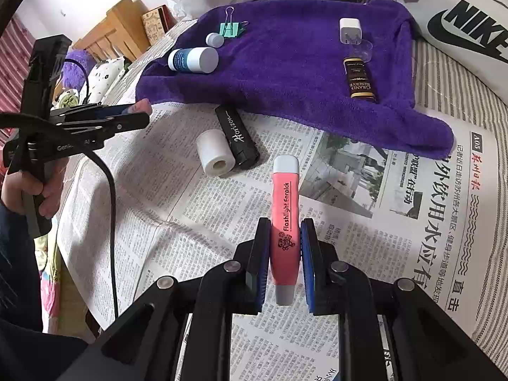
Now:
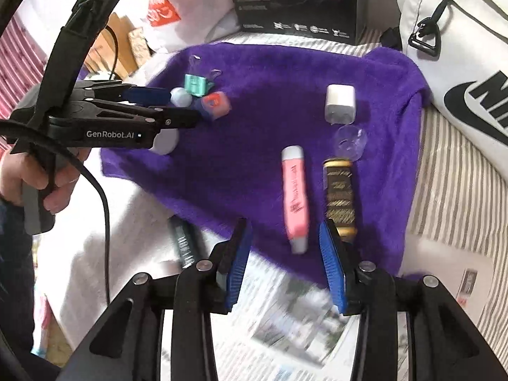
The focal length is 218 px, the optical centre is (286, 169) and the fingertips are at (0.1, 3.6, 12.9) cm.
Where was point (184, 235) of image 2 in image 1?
[231, 115]
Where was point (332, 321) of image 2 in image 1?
[372, 167]
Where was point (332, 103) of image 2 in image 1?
[345, 26]
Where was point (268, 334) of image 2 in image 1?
[315, 185]
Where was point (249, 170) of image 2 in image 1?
[284, 71]
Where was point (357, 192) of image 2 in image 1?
[370, 77]
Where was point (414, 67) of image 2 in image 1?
[401, 6]
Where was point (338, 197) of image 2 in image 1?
[357, 75]
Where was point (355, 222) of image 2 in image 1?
[371, 90]
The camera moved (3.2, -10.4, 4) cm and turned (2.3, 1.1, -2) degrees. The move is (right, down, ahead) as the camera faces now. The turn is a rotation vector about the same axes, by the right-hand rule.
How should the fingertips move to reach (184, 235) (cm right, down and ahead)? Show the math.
In image 1: (231, 115)
Lens distortion: too large to triangulate
Depth ≈ 16.6 cm
Right of the camera ≈ -8.7 cm
Down from the camera ≈ 5.7 cm
From the fingertips = (right, down, depth) - fingertips = (-8.7, 5.7, 16.6) - (0.1, 3.6, 12.9) = (-8.8, 2.1, 3.7) cm
Would closing now pinch that exact spot? no
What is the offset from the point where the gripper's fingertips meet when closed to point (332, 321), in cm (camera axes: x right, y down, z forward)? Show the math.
In image 1: (372, 167)
Lens distortion: too large to triangulate
Depth ≈ 12.8 cm
Right of the camera ≈ 3.4 cm
Down from the camera ≈ 11.1 cm
From the fingertips = (right, down, depth) - fingertips = (3.4, 11.1, 12.8) - (0.1, 3.6, 12.9) = (3.3, 7.5, -0.1) cm
Would closing now pinch that exact spot? no
